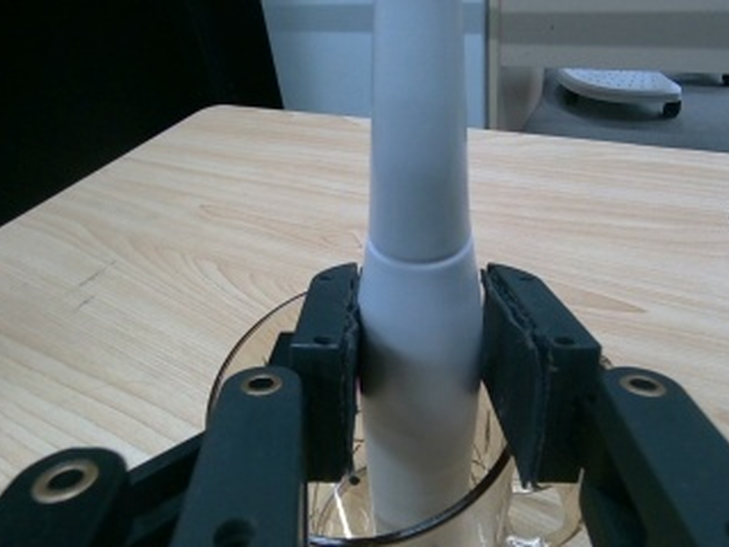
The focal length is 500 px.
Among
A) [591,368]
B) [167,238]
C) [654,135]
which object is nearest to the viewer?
[591,368]

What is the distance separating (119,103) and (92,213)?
992 mm

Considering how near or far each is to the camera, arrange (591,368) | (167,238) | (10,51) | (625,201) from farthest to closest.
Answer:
(10,51) > (167,238) > (625,201) > (591,368)

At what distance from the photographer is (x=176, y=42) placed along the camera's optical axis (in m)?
1.355

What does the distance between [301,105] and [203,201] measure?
4.213ft

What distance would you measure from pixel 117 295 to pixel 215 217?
0.307 feet

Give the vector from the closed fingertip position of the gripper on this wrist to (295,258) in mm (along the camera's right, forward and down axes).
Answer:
(-58, 222, -16)

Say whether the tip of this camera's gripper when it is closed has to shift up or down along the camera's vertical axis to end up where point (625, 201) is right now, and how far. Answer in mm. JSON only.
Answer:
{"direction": "up", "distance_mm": 55}

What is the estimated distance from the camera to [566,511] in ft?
0.595

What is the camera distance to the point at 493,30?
124.6 cm

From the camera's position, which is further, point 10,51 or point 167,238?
point 10,51

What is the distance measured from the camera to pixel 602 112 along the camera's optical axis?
1.607 metres

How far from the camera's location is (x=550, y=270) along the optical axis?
0.287m

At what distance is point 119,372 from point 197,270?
8.8 centimetres

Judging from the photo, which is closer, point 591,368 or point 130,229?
point 591,368

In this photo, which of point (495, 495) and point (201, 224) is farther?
point (201, 224)

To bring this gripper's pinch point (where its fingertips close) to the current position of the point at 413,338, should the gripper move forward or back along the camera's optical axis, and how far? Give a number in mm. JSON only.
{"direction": "back", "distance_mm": 26}

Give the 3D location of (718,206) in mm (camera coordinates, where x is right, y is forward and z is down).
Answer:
(226, 307, -43)

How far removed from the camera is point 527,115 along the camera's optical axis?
1648 mm

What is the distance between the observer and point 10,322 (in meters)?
0.327

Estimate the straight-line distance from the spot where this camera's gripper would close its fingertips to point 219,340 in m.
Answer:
0.199

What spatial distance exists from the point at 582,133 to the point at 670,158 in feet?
4.287

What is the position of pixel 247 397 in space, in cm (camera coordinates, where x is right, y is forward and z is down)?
(-1.5, 6.5, 1.6)

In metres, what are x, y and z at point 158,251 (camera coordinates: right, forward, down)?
(-0.150, 0.365, -0.016)

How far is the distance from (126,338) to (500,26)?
125.6cm

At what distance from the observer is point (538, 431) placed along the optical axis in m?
0.074

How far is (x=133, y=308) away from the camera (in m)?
0.319
